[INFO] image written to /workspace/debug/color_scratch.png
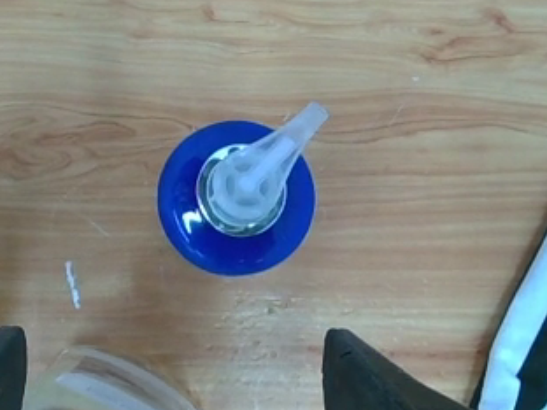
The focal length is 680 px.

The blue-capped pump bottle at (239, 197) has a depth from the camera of 19.7 centimeters.
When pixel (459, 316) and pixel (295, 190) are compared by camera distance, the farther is pixel (459, 316).
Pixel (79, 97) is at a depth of 36.9 centimeters.
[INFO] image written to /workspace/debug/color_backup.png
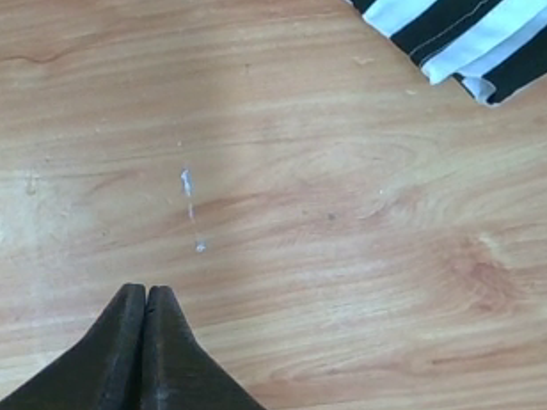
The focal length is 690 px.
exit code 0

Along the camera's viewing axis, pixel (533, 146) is 33.8 centimeters out.
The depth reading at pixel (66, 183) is 33.4 centimeters.
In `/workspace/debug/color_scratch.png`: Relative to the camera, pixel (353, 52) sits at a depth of 38.9 centimeters.
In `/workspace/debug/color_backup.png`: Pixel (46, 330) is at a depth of 34.3 centimeters.
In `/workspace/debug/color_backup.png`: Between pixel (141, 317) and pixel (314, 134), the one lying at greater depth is pixel (314, 134).
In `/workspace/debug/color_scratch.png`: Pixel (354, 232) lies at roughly 38.0 centimeters from the camera.
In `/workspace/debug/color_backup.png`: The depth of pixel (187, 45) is 32.7 centimeters.
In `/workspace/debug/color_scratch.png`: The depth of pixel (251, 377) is 36.6 centimeters.
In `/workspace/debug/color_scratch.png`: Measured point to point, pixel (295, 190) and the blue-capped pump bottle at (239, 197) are 4.3 centimeters apart.
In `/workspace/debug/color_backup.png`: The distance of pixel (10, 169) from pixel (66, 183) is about 3.0 centimeters.
